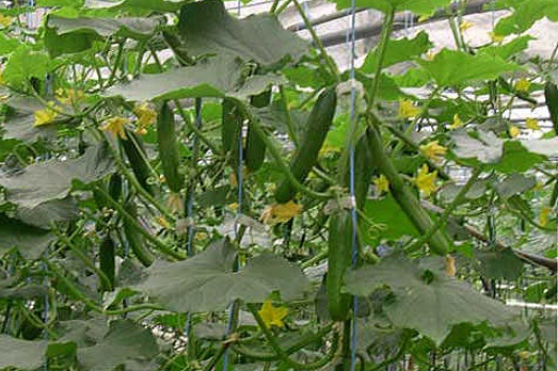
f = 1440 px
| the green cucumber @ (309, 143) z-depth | 173 centimeters |
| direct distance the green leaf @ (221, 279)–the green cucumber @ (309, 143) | 20 centimeters |
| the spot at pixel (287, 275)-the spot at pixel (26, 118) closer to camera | the spot at pixel (287, 275) |
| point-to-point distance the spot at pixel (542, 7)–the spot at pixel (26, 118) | 84 centimeters |
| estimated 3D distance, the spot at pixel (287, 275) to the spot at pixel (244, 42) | 31 centimeters |
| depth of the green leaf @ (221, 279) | 173 centimeters |
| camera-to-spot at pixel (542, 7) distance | 232 centimeters |
